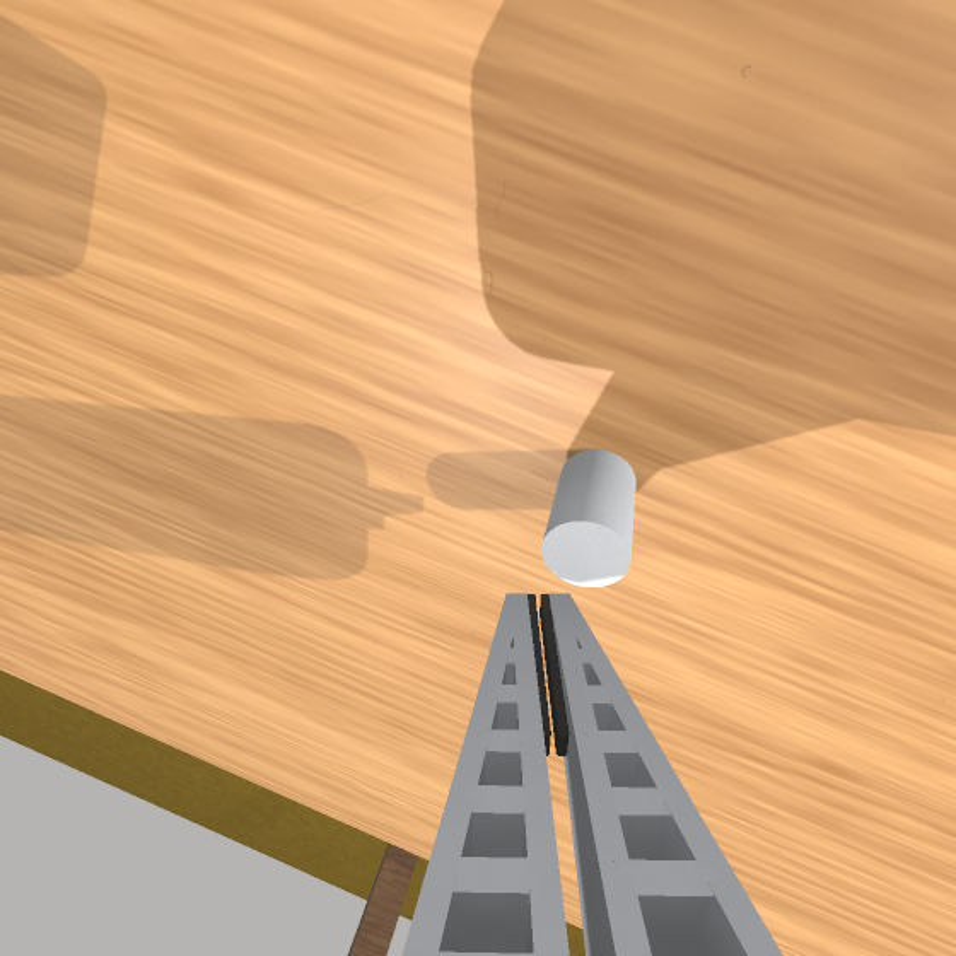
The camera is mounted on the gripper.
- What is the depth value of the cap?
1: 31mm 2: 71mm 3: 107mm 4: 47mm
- 3
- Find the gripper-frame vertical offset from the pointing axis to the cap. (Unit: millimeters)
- 18mm up
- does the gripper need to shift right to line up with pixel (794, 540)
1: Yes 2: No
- 1
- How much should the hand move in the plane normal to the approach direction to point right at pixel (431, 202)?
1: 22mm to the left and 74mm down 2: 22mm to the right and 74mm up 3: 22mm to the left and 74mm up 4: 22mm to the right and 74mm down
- 3
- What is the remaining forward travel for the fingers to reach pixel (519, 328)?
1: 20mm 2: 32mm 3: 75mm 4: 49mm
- 2
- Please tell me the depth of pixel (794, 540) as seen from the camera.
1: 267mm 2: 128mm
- 2
